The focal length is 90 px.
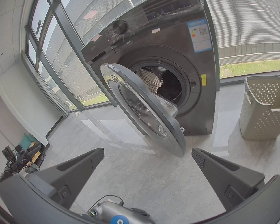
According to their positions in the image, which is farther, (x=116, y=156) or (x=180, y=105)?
(x=116, y=156)

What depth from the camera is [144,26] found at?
0.796 ft

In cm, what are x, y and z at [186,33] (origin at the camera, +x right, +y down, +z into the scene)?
(15.0, -25.6, 22.4)

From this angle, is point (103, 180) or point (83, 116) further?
point (83, 116)

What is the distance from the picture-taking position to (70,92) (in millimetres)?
2080

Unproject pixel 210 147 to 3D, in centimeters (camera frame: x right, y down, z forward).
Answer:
(47.7, 25.6, 52.9)

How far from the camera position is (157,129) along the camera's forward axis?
0.484 metres

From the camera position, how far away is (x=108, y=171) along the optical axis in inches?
30.83

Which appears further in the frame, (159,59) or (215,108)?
(215,108)

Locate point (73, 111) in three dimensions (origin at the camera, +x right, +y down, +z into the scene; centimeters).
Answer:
(-230.2, 2.3, 288.9)

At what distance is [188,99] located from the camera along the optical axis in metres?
0.430

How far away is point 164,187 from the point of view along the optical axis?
0.510 metres

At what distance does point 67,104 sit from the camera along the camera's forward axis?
2805mm

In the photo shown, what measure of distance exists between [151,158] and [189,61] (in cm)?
69.5

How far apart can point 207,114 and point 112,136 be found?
3.243 feet

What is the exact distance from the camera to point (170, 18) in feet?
0.653

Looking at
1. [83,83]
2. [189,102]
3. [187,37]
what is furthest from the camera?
[83,83]

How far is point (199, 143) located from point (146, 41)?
0.709 m

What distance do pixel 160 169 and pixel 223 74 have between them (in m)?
1.109

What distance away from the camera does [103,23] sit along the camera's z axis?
0.754 metres

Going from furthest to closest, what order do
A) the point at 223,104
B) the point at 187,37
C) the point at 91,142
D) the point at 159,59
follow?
the point at 91,142 → the point at 223,104 → the point at 159,59 → the point at 187,37

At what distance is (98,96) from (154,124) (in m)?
1.656

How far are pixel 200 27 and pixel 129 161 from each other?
3.105ft
